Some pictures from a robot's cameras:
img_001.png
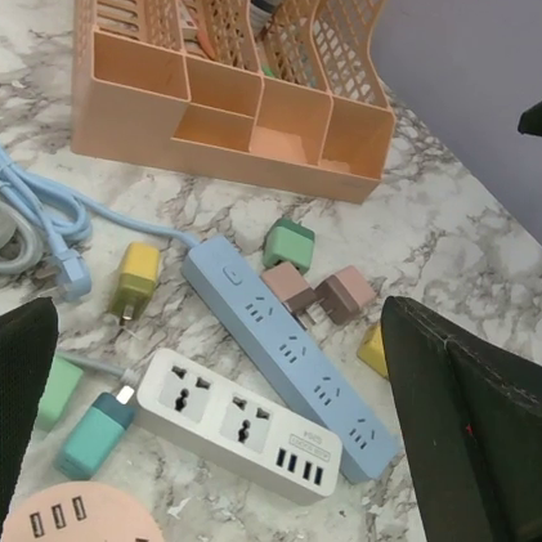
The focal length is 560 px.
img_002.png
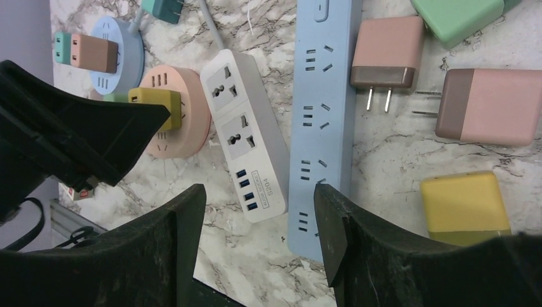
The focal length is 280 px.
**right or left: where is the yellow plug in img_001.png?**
left

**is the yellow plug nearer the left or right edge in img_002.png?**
right

